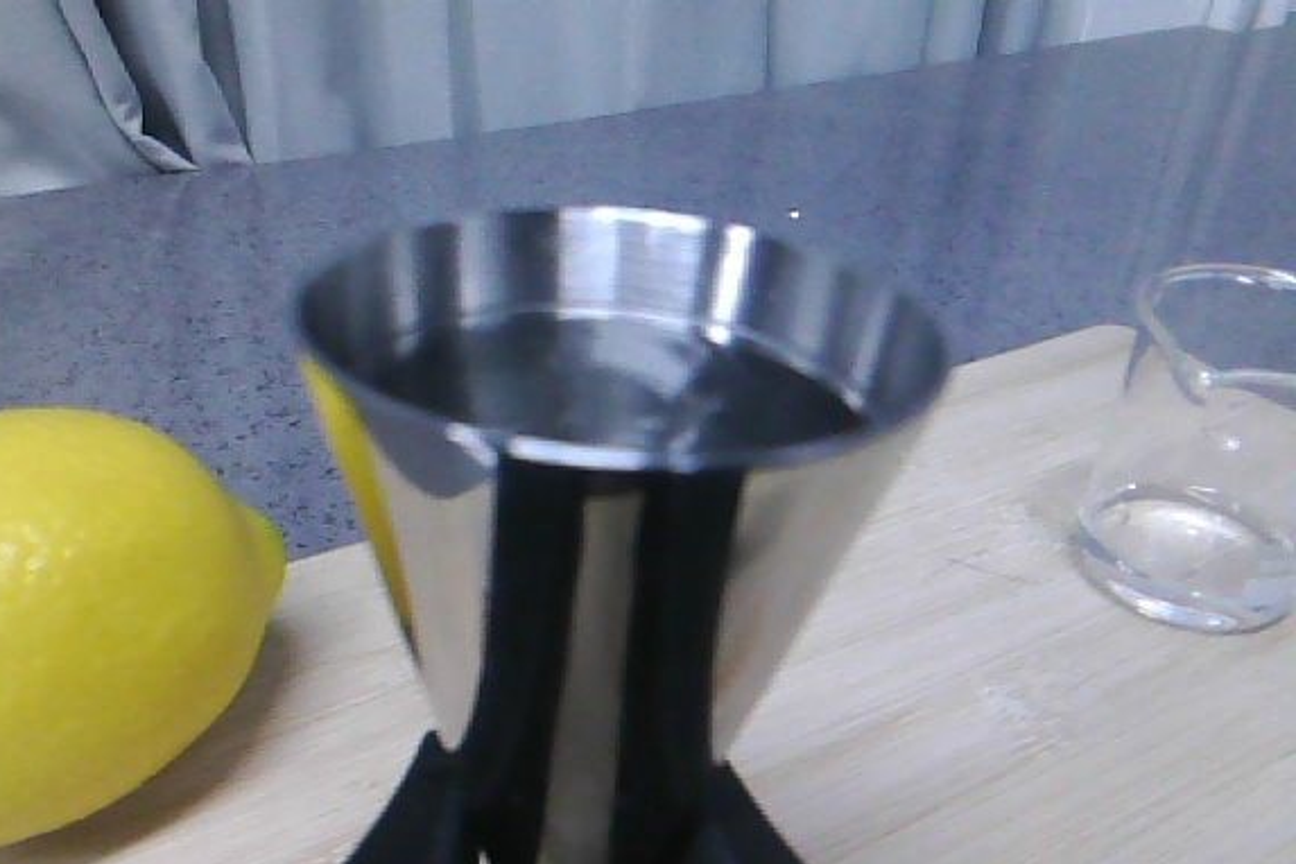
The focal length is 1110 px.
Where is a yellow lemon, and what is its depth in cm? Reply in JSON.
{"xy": [41, 623], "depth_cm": 15.5}
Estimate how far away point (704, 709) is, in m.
0.078
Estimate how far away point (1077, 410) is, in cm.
30.2
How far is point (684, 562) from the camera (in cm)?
6.8
